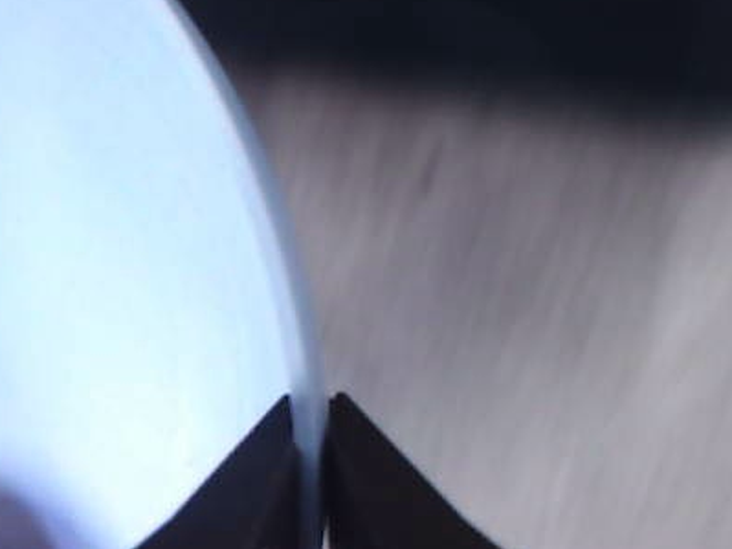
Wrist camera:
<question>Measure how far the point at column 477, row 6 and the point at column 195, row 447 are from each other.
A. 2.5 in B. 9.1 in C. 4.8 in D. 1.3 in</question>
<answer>C</answer>
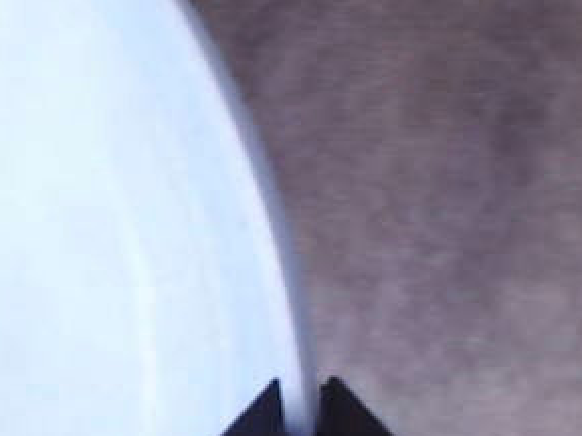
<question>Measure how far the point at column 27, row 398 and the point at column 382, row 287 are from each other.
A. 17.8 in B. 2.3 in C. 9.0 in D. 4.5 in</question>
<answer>D</answer>
